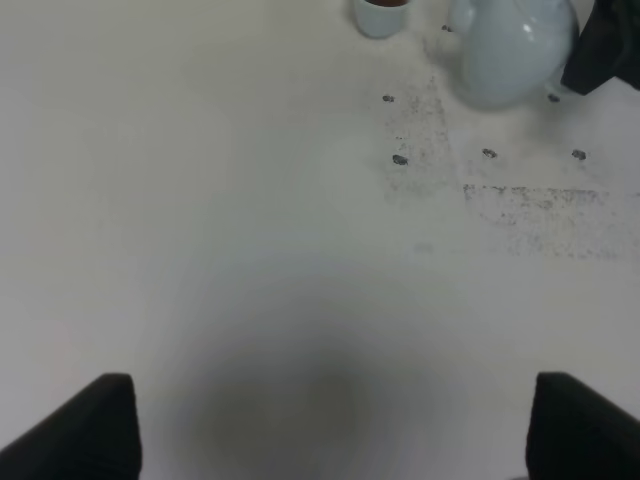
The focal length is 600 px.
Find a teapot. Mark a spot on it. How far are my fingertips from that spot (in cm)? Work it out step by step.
Where the fingertips would meet: at (342, 391), depth ≈ 12.4 cm
Teapot: at (518, 42), depth ≈ 40.2 cm
Ahead = object depth - fingertip depth = 40.2 - 12.4 = 27.8 cm
Right of the fingertips ≈ 12.3 cm
Down from the fingertips ≈ -16.2 cm
Total distance = √(ahead² + right² + down²) = √(27.8² + 12.3² + (-16.2)²) = 34.4 cm
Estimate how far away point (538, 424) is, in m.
0.119
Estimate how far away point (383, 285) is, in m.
0.389
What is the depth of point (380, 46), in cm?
50.8
